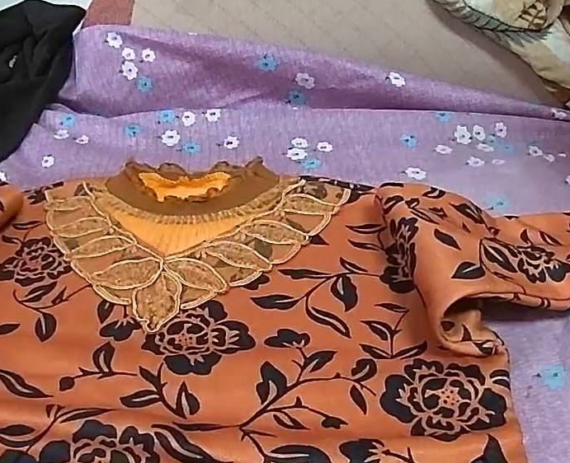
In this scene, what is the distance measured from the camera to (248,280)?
37.7 cm

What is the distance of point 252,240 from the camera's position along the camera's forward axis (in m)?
0.418

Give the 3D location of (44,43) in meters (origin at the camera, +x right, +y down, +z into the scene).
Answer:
(-0.348, -0.294, 0.661)

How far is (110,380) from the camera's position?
28.7cm

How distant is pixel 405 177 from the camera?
519mm

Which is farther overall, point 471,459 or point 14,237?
point 14,237

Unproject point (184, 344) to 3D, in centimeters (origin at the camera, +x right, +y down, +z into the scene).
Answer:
(-6.6, 7.4, 32.1)

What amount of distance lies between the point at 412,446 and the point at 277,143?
1.310 ft

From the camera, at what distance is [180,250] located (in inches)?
15.98

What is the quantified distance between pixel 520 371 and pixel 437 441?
0.102 metres

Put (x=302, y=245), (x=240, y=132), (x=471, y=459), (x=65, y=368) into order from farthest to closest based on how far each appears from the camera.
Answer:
1. (x=240, y=132)
2. (x=302, y=245)
3. (x=65, y=368)
4. (x=471, y=459)

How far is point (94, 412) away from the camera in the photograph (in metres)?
0.251

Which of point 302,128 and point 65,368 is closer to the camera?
point 65,368

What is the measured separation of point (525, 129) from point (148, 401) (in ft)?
1.904

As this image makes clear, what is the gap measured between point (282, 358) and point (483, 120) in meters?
0.469

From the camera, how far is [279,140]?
1.898 ft

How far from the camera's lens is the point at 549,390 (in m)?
0.293

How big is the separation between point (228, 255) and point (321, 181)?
12.7cm

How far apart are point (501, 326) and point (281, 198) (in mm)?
223

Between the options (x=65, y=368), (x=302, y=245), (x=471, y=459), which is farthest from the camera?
(x=302, y=245)

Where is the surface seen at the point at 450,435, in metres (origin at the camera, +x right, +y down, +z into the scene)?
(0.094, 0.110, 0.254)

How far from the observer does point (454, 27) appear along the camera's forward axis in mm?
639

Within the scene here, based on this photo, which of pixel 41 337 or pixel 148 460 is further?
pixel 41 337
